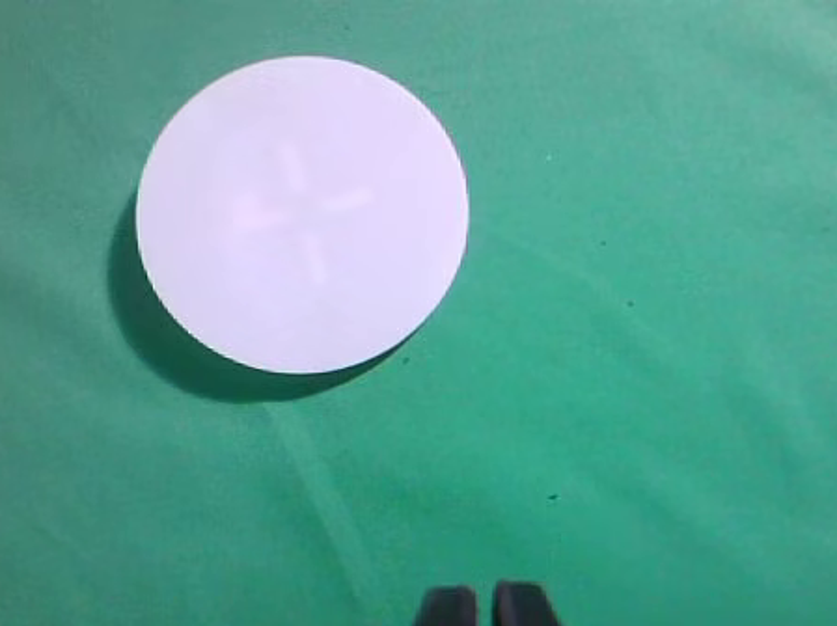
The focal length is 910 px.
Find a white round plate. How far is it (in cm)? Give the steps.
Pixel: (302, 213)
Opposite edges: (135, 215), (468, 215)
Size in pixels = 468 - 135 = 333 px
Real size ~ 12.0 cm
Depth = focal length * real size / size in pixels = 910 * 12.0 / 333 = 32.8 cm
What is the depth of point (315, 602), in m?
0.315
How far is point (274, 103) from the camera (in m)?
0.337
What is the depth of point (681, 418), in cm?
30.6
